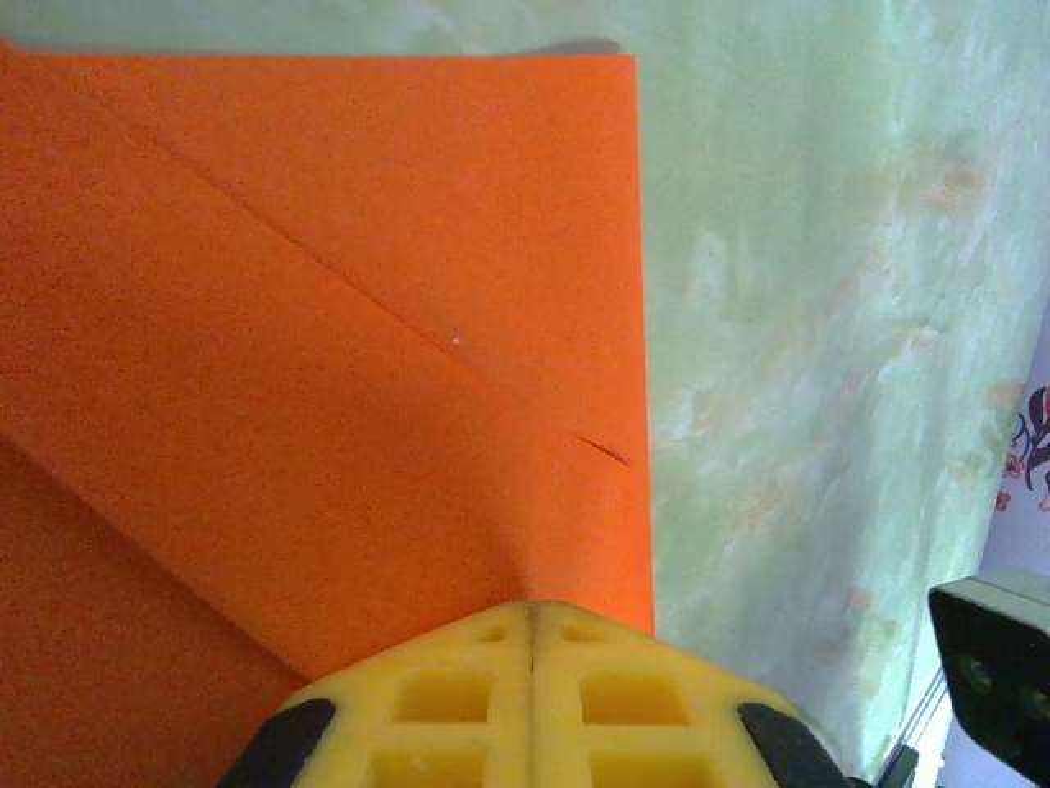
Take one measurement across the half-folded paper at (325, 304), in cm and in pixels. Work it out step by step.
Physical size ≈ 6.2 cm
Opposite edges: (325, 59), (325, 673)
Size in the image = 673 - 59 = 614 px
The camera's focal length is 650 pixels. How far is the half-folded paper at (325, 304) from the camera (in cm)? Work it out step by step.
Depth = focal length * physical size / size in the image = 650 * 6.2 / 614 = 6.6 cm
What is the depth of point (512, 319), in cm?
8.0
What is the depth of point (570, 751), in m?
0.057
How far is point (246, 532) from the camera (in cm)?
6.1
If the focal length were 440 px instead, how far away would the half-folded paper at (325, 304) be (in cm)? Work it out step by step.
Depth = focal length * physical size / size in the image = 440 * 6.2 / 614 = 4.4 cm
